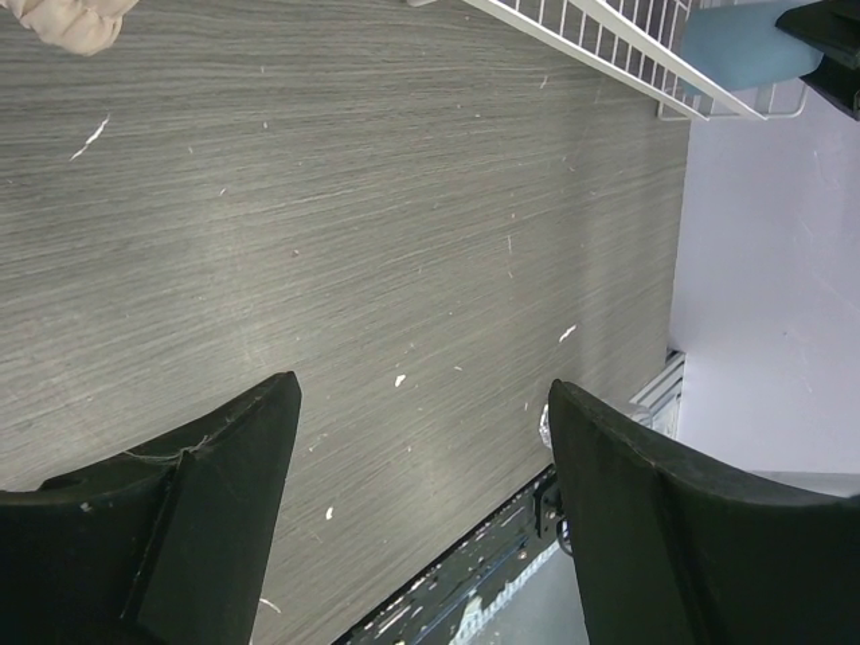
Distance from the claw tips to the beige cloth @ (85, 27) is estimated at 12.4 centimetres.
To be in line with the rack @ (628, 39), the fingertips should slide 12.4 centimetres to the right.
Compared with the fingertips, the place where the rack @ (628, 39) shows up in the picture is higher.
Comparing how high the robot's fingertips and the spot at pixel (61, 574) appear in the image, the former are higher.
